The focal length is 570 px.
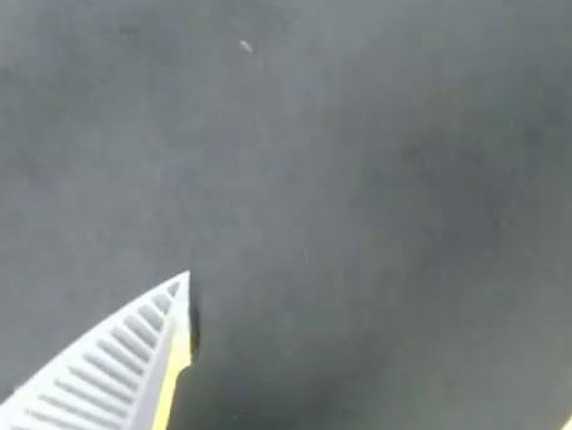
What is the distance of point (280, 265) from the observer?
0.870 ft

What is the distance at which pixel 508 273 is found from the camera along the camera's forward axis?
292mm

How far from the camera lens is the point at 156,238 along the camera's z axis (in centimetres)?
24.9

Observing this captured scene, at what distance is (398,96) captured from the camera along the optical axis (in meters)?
0.25

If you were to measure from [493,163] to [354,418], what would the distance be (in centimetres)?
14.3

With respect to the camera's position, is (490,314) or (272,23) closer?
(272,23)

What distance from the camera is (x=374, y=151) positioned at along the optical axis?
10.10 inches

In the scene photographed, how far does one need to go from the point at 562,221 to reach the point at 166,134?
191mm

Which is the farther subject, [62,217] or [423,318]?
[423,318]

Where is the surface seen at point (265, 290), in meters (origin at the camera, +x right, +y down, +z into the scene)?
(-0.010, 0.035, 0.268)

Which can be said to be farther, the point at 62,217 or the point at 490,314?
the point at 490,314

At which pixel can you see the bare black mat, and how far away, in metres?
[253,184], 0.250 metres

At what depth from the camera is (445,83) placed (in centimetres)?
25.3

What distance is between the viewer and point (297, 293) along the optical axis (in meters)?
0.27

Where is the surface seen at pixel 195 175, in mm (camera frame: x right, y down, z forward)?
(-39, -17, 244)

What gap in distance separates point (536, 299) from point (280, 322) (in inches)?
5.08

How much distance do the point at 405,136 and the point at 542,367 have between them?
0.15m

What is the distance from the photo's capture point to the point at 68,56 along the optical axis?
0.710 ft
